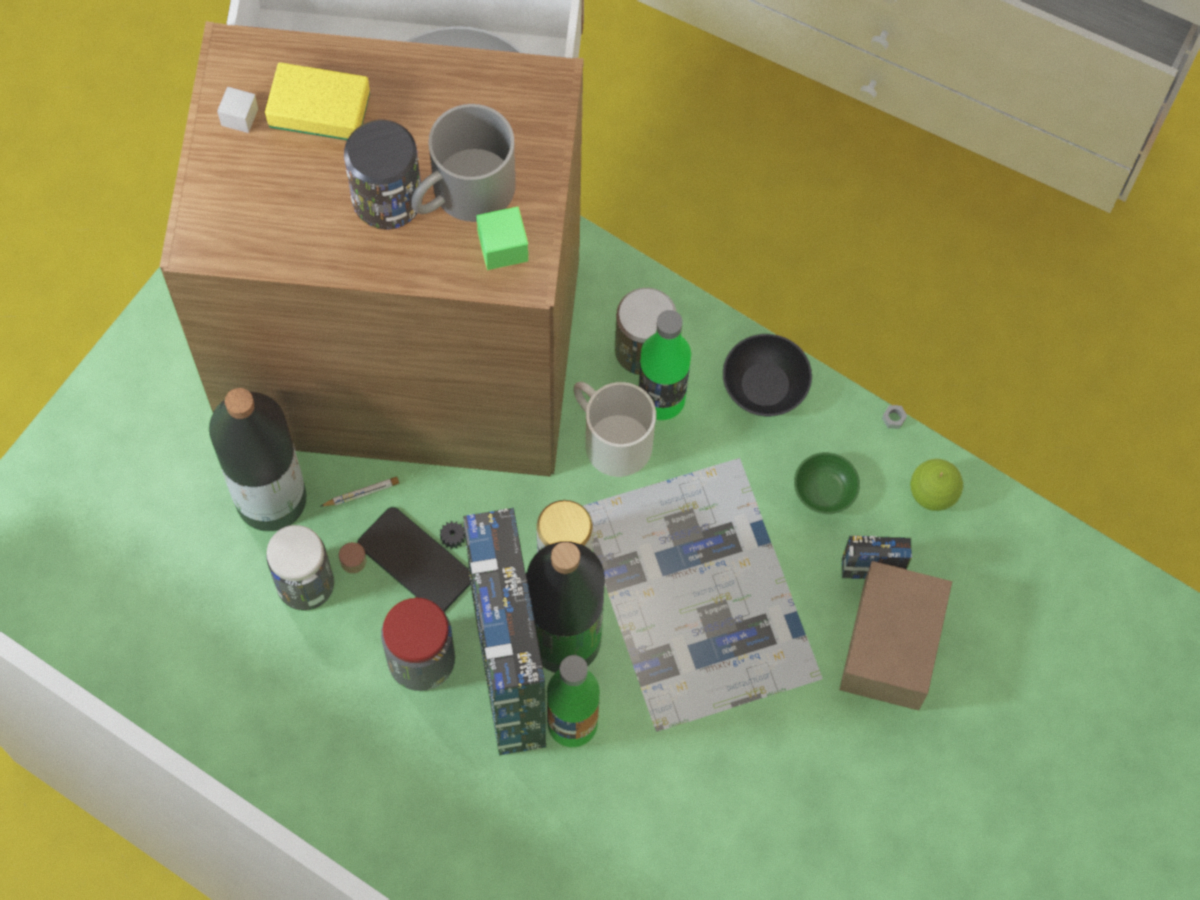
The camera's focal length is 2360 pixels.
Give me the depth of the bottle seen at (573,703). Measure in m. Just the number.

2.63

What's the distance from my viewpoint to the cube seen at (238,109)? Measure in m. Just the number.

2.49

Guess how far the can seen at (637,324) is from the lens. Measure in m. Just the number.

2.86

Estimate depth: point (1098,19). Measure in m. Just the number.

3.52

